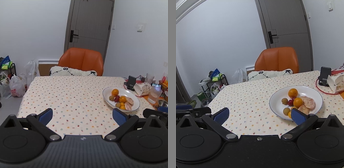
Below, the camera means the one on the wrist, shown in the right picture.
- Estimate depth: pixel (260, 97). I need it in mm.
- Approx. 481 millimetres.
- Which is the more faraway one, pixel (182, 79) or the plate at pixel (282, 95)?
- Pixel (182, 79).
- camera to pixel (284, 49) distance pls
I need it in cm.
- Approx. 90 centimetres.
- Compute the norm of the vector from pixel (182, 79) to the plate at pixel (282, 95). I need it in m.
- Approx. 2.87 metres.
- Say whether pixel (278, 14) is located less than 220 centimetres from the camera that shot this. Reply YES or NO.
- YES.
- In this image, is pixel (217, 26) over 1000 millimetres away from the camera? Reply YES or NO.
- YES.
